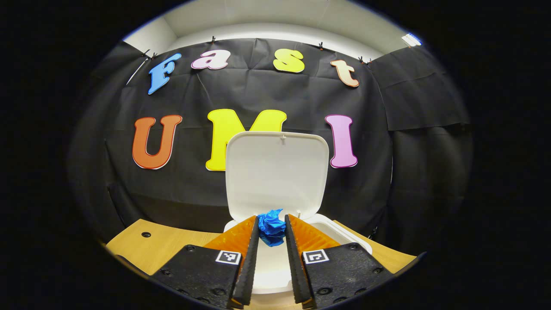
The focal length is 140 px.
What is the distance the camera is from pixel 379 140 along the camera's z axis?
0.59 metres

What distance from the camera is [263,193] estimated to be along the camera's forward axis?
0.23 metres

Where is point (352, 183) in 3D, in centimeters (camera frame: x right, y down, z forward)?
(39.2, 14.6, 59.1)

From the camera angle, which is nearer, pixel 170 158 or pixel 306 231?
pixel 306 231

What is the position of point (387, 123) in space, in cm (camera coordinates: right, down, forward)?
(66.8, -22.4, 58.1)

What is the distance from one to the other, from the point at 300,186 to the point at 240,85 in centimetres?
56.8

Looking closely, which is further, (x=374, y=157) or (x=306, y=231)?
(x=374, y=157)

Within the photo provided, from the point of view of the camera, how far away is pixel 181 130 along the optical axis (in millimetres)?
485

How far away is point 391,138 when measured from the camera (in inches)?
22.56

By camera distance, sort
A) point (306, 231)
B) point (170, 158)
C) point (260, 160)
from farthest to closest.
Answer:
point (170, 158), point (260, 160), point (306, 231)

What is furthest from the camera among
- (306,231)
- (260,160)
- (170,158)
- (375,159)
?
(375,159)

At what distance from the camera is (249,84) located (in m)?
0.55

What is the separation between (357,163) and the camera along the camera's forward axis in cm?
59.6

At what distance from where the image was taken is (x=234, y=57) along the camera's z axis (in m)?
0.53

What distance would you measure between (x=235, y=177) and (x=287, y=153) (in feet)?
0.31

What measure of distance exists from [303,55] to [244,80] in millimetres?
444

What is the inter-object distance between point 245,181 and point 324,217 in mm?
175

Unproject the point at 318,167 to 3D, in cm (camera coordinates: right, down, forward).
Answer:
(8.0, 2.0, 23.4)

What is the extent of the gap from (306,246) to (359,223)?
753 millimetres

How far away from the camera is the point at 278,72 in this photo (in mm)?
583

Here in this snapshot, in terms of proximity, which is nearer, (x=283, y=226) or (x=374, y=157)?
(x=283, y=226)

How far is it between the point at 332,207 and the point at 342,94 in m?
0.69

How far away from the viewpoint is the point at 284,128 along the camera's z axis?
57.5cm
